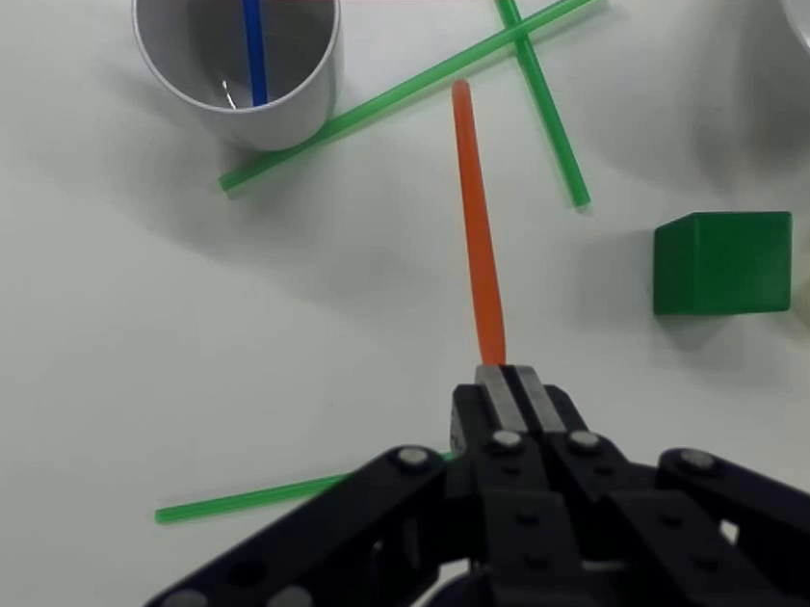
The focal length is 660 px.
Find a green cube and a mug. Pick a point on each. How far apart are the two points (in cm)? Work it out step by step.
Green cube: pixel (732, 263), depth: about 32.7 cm
Mug: pixel (294, 124), depth: about 32.3 cm
Offset in the image plane: about 22.7 cm
Depth offset = 32.7 - 32.3 = 0.4 cm
Distance = sqrt(offset in the image plane^2 + depth offset^2) = sqrt(22.7^2 + 0.4^2) = 22.7 cm
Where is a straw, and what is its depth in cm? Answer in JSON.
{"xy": [477, 220], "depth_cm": 37.8}
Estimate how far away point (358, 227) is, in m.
0.383
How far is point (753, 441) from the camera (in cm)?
37.7
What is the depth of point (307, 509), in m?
0.106
